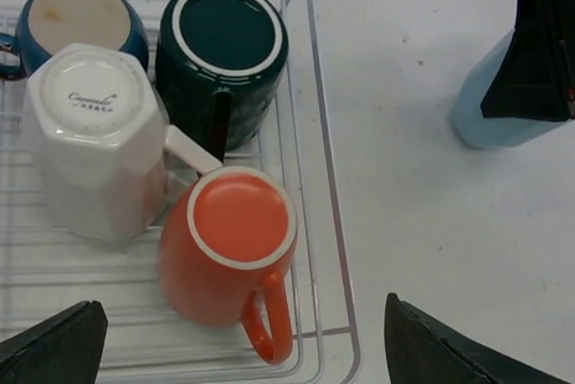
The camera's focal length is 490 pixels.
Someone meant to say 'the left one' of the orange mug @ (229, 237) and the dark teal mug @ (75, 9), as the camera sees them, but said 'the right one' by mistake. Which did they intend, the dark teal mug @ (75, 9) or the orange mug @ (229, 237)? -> the dark teal mug
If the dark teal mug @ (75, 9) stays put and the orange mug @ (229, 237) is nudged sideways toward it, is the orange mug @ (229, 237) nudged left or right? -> left
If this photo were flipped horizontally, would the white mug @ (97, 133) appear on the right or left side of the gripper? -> right
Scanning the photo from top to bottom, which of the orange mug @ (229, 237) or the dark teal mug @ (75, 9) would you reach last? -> the orange mug
